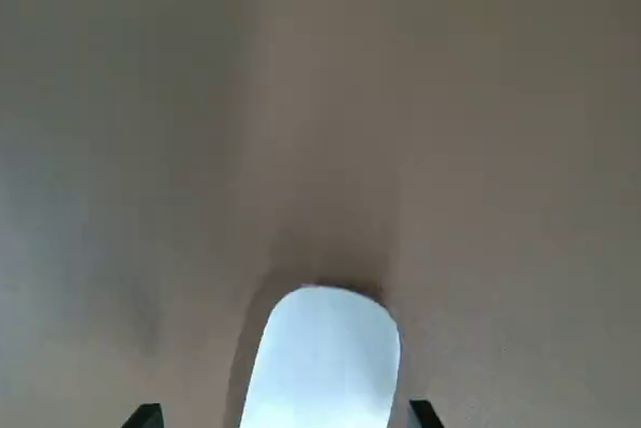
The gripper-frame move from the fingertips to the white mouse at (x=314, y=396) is 9 millimetres to the right, 1 millimetre up and 5 millimetres forward.
